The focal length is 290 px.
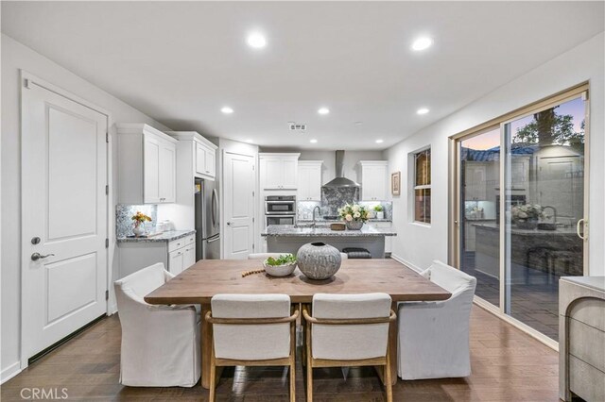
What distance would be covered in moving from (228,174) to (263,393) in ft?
14.1

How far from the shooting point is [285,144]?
6391 millimetres

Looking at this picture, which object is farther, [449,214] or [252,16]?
[449,214]

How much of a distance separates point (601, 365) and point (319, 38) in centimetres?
276

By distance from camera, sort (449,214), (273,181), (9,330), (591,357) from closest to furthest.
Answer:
(591,357) < (9,330) < (449,214) < (273,181)

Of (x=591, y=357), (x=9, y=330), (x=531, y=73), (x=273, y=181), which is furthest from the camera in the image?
(x=273, y=181)

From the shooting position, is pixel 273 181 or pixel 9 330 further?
pixel 273 181

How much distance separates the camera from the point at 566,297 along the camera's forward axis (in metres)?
1.88

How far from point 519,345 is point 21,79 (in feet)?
15.6

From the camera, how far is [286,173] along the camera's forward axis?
6.52 metres

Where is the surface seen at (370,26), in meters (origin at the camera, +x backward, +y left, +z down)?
(-2.00, -0.47, -1.22)

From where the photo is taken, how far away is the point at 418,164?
5.65 meters

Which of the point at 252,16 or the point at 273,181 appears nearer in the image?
the point at 252,16

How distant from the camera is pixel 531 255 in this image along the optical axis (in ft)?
9.55

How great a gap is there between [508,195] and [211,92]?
3.51m

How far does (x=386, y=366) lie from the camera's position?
1.82 metres

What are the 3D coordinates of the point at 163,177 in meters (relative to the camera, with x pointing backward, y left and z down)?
(-3.98, 1.93, -0.32)

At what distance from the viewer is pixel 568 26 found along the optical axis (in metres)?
2.02

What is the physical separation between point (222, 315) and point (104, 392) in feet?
3.86

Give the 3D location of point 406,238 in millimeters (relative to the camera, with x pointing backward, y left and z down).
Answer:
(-5797, -2113, 755)

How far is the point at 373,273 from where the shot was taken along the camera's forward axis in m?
2.35

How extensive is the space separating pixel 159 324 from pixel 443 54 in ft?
9.83

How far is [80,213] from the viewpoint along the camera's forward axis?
111 inches
